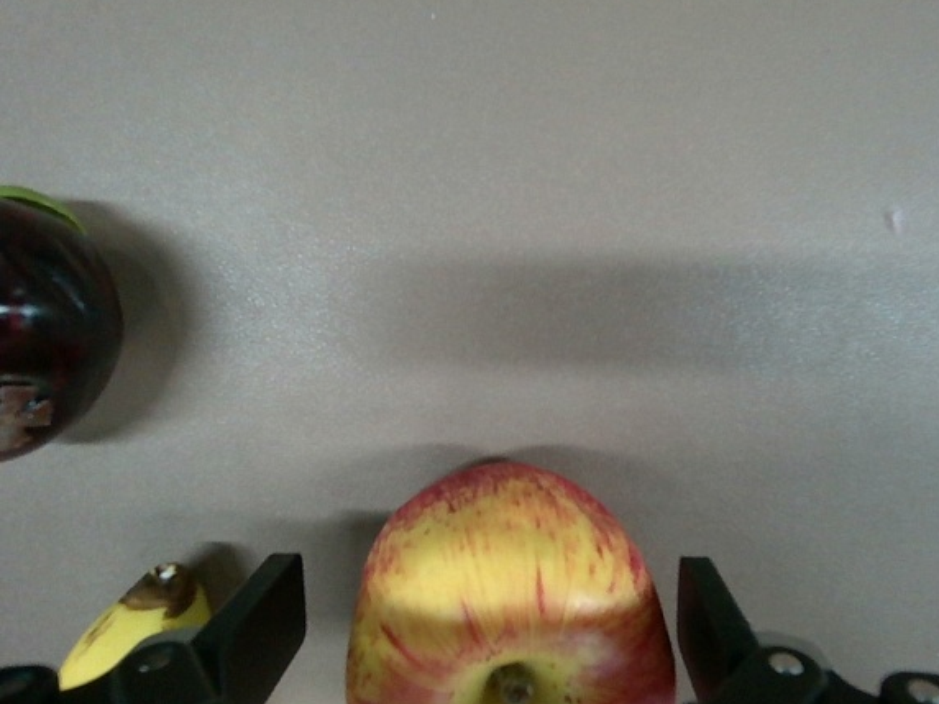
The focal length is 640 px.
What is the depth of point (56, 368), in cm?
13.3
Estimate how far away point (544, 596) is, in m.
0.117
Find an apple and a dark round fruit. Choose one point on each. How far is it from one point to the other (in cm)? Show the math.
Apple: at (511, 608), depth ≈ 11.6 cm
Dark round fruit: at (41, 345), depth ≈ 13.0 cm
Difference across the image ≈ 10.8 cm
Depth difference = 13.0 - 11.6 = 1.4 cm
Distance = √(difference across the image² + depth difference²) = √(10.8² + 1.4²) = 10.9 cm
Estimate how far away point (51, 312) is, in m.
0.131
